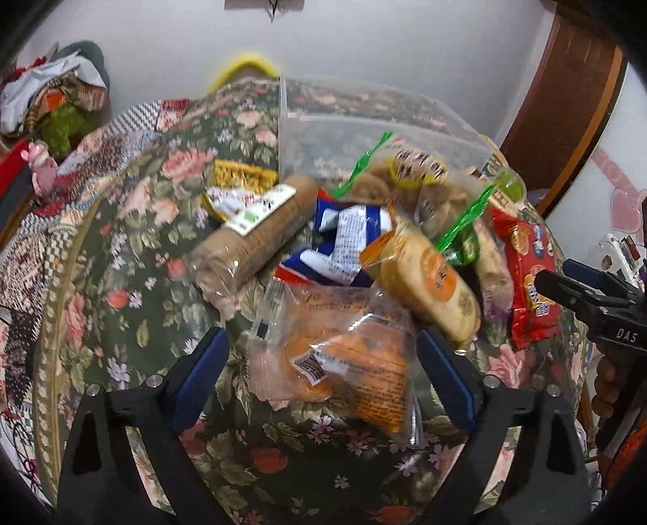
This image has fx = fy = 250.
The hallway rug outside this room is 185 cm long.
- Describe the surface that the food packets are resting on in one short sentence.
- They are resting on a dark green fabric with a floral pattern.
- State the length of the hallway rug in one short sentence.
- The hallway rug is 185 cm long.
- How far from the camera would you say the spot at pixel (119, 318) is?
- 14.2 cm
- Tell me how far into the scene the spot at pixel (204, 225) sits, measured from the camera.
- 20.2 cm
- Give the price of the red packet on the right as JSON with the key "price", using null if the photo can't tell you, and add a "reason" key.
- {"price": null, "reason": "The price can't be told from the photo."}
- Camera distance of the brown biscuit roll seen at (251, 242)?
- 15.6 cm
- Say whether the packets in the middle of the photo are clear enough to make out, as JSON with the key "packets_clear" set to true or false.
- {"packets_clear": true}
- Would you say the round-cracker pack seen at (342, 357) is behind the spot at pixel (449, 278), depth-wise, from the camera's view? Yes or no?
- no
